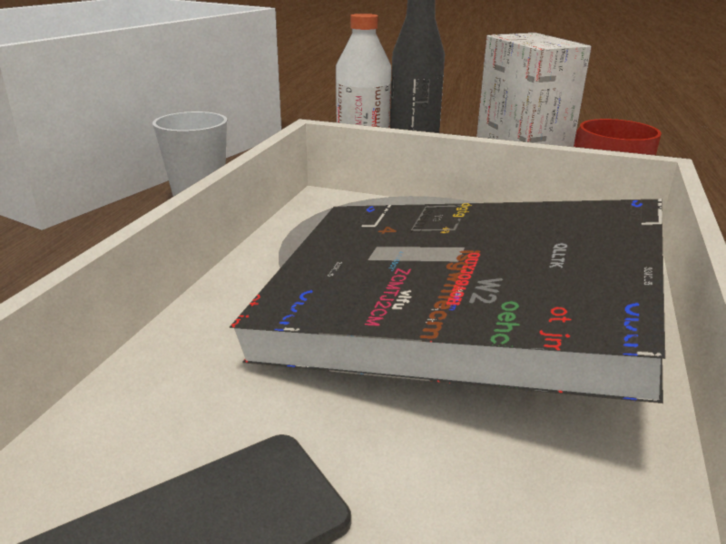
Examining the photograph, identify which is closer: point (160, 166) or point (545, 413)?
point (545, 413)

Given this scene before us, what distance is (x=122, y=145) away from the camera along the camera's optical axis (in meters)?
0.67

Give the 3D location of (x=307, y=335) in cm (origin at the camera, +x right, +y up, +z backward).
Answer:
(-3.4, -3.8, -37.7)

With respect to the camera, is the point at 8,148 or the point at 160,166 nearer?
the point at 8,148

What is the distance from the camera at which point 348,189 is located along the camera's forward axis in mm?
704

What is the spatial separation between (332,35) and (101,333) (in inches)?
59.71

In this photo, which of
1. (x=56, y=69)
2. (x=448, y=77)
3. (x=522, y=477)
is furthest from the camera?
(x=448, y=77)

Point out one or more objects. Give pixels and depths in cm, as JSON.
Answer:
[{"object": "cup", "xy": [191, 146], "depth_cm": 61.4}, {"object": "box", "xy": [532, 89], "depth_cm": 62.4}, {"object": "book", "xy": [475, 297], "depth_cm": 36.8}, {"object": "bottle", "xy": [363, 77], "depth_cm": 69.6}]

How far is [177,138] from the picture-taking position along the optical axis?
0.61 metres

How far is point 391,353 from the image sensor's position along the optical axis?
1.178 feet

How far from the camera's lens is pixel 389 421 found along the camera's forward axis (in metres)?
0.38

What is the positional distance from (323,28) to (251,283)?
155.3cm

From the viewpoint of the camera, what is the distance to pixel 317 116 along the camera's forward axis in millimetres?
995

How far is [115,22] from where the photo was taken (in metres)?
0.91

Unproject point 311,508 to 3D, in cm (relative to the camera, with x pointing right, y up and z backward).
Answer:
(-2.5, -11.6, -30.8)

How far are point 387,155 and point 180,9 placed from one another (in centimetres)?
43.8

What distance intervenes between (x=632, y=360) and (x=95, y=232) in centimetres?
50.1

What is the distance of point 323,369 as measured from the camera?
1.264 ft
